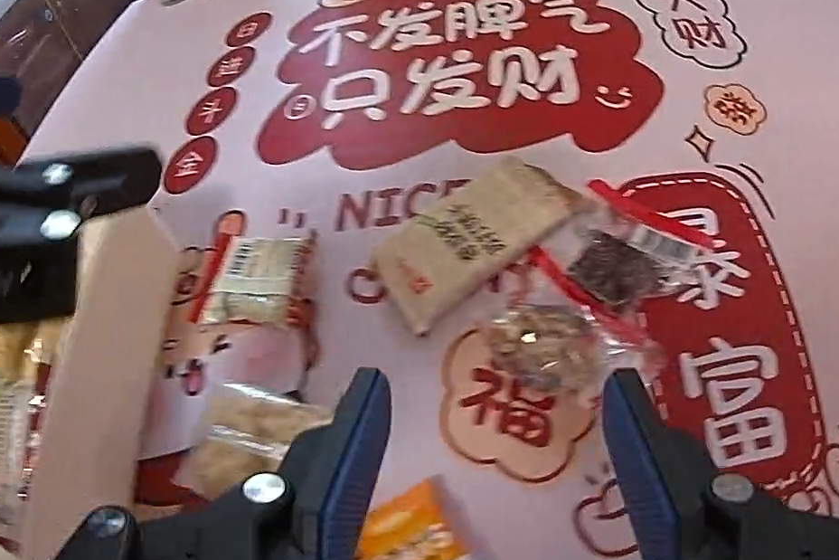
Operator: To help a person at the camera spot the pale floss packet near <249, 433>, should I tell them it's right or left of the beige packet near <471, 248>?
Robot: Left
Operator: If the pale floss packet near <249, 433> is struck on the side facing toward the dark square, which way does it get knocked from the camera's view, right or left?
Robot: Left
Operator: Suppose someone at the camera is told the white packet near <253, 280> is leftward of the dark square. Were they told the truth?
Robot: Yes
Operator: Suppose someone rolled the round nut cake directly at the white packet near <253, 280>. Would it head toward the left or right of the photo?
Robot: Left
